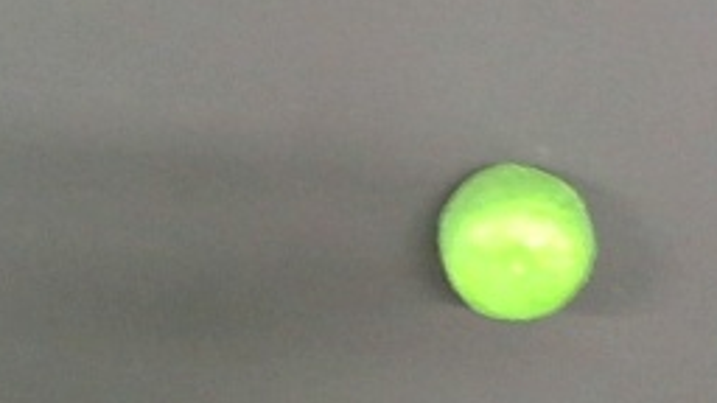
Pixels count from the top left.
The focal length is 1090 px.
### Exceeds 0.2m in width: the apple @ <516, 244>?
No.

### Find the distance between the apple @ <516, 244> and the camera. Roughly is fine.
The depth is 0.50m.

